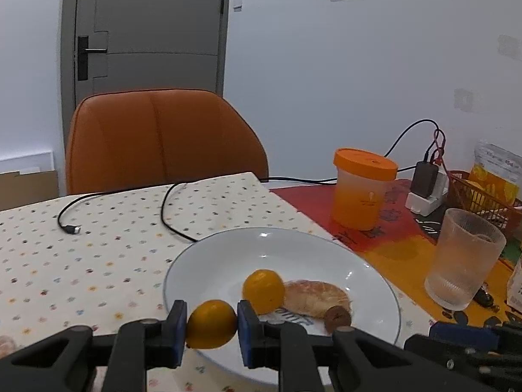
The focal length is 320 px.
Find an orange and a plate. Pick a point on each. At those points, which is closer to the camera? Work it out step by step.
Orange: at (263, 287), depth ≈ 26.3 cm
Plate: at (213, 268), depth ≈ 31.2 cm
Comparison: 26.3 < 31.2
Closer to the camera: orange
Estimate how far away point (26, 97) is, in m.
1.28
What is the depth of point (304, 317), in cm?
27.9
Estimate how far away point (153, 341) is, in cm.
9.9
